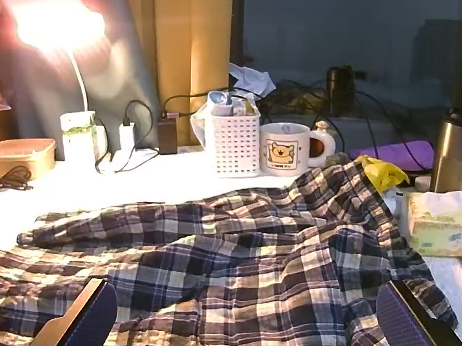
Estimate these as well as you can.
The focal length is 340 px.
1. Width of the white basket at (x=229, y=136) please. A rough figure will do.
9cm
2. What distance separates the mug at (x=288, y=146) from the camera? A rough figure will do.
60cm
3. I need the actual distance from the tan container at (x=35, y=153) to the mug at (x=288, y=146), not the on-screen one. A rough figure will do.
49cm
